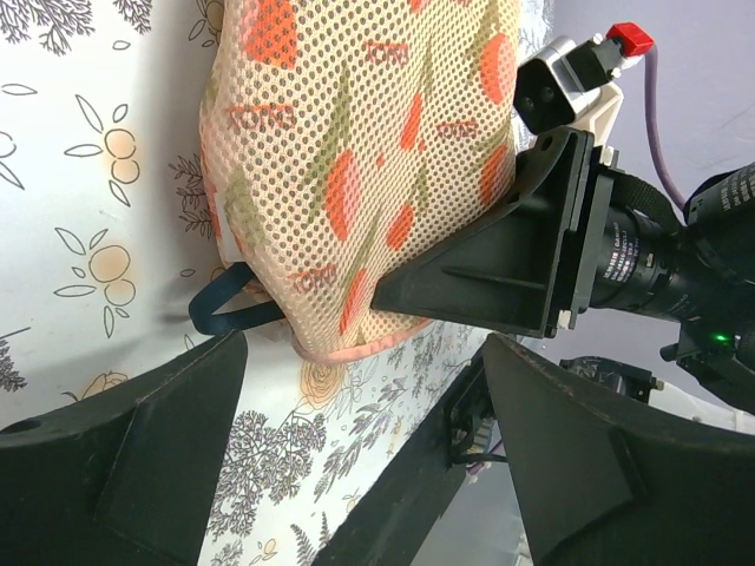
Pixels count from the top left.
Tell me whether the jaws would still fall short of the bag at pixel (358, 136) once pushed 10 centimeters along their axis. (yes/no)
No
